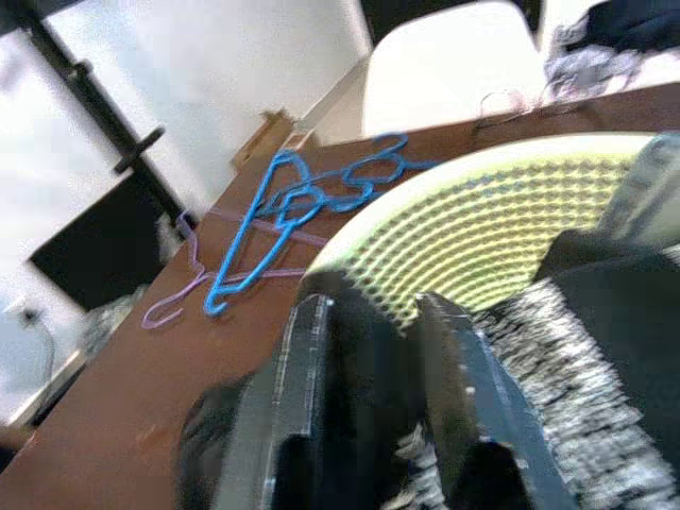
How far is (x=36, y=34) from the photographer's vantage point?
1160 millimetres

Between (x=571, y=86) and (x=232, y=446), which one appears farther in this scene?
(x=571, y=86)

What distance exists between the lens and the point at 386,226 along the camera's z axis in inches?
12.74

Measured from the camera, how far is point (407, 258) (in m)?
0.340

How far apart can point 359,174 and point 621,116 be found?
31.8 centimetres

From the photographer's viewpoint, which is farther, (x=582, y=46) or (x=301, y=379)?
(x=582, y=46)

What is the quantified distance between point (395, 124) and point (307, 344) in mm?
767

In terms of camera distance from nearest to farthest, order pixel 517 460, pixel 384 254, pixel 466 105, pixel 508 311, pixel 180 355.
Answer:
1. pixel 517 460
2. pixel 508 311
3. pixel 384 254
4. pixel 180 355
5. pixel 466 105

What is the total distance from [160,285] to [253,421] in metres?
0.556

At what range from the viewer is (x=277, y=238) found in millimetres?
554

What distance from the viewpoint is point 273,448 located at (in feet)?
0.209

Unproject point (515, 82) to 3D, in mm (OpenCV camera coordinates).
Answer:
(281, -275, 701)

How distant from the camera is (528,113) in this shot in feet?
1.882

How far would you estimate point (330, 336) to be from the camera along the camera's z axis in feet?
0.288

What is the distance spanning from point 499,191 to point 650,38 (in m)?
0.649

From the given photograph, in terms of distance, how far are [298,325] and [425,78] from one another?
29.99 inches

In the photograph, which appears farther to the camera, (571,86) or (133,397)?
(571,86)

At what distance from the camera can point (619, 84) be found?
767 mm

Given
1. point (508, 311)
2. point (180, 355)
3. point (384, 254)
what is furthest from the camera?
point (180, 355)

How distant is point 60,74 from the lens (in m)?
1.215

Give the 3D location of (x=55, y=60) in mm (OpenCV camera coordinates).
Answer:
(-785, -527, 1193)

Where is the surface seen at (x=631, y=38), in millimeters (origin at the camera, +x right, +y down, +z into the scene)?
(499, -367, 746)

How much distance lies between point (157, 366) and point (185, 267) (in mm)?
160
